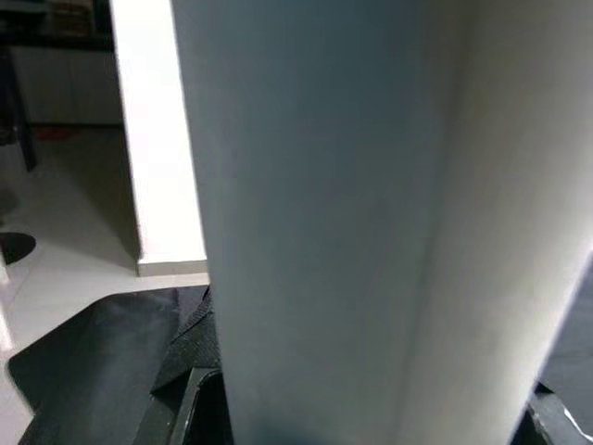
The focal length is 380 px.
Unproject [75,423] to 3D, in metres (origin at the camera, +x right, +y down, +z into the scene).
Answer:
(-0.139, 0.127, 0.229)

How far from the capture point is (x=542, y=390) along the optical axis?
67 millimetres

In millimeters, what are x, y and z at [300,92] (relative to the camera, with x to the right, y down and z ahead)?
(0, -14, 43)

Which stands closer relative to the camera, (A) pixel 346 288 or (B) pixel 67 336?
(A) pixel 346 288

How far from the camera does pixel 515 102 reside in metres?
0.04

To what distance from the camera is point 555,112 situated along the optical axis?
0.04m

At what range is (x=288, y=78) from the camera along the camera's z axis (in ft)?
0.14

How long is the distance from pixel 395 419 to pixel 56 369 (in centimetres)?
29.1

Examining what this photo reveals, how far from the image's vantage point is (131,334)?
0.30 meters

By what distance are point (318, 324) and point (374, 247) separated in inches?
0.57

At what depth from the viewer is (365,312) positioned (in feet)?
0.17

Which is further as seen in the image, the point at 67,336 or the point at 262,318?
the point at 67,336

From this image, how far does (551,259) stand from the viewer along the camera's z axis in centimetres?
5.0

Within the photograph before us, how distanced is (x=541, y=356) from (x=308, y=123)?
0.05 metres

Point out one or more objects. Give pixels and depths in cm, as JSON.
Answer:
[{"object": "leg", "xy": [325, 223], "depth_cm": 4.8}]

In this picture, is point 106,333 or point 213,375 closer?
point 213,375

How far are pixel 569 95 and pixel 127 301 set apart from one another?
1.149 feet

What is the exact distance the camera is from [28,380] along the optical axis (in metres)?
0.26
